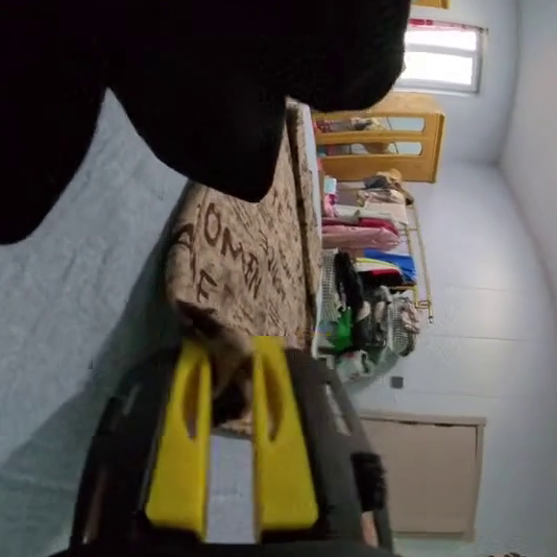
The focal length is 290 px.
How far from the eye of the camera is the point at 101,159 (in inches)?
5.75

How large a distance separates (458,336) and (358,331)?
1.238 meters

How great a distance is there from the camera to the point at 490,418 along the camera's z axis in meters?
2.236

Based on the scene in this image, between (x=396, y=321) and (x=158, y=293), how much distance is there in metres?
2.551

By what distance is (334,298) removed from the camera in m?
2.173

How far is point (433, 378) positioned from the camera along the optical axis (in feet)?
8.443

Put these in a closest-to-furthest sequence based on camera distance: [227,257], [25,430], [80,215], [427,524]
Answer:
[25,430] → [80,215] → [227,257] → [427,524]

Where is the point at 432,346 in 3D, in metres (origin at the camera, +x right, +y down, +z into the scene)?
(1.548, 0.599, 2.717)

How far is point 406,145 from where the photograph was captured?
337.8 cm

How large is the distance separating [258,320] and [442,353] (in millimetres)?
2896

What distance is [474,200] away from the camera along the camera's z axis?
3409mm

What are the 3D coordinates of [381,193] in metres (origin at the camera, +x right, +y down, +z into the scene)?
(1.090, -0.921, 3.076)

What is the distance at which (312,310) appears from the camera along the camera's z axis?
771mm

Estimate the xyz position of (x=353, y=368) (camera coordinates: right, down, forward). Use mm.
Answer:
(642, 726, 2383)

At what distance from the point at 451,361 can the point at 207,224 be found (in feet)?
10.031

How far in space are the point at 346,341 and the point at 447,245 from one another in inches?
73.15

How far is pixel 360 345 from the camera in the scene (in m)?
2.384

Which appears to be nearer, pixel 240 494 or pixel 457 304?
pixel 240 494

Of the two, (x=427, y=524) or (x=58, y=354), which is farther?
(x=427, y=524)

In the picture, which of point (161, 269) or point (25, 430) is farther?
point (161, 269)

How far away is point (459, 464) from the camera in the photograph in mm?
2104

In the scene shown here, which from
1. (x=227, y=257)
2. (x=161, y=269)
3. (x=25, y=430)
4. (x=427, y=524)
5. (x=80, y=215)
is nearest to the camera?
(x=25, y=430)
